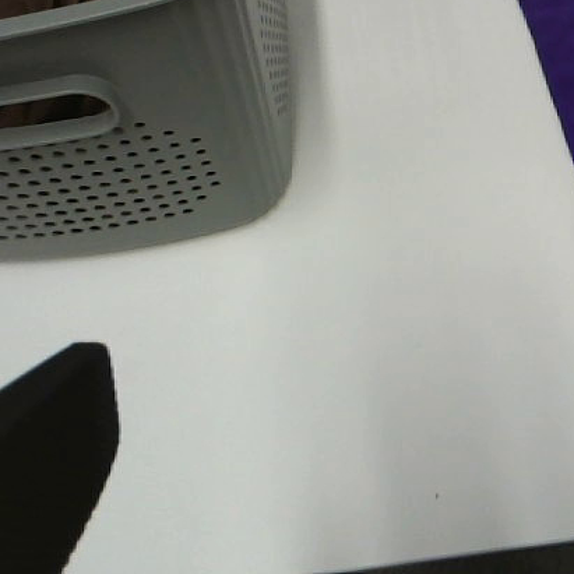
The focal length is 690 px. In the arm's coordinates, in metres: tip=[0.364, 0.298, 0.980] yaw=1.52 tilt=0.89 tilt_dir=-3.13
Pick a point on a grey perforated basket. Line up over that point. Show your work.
Grey perforated basket: pixel (102, 169)
Where the gripper would land: (402, 530)
Error right in the picture: about -0.145 m
Error up in the picture: about 0.155 m
Picture right, in the arm's axes = (cos(yaw), sin(yaw)) = (cos(1.52), sin(1.52)) = (0.051, 0.999)
Picture up, in the arm's axes = (-sin(yaw), cos(yaw)) = (-0.999, 0.051)
Move = error right * picture right + error up * picture up = -0.145 * (0.051, 0.999) + 0.155 * (-0.999, 0.051) = (-0.162, -0.137) m
New position = tip + move = (0.364, 0.298) + (-0.162, -0.137) = (0.202, 0.161) m
Length of the move = sqrt((-0.162)^2 + (-0.137)^2) = 0.212 m
Already lined up (within 0.02 m)? 0.212 >= 0.02, so no
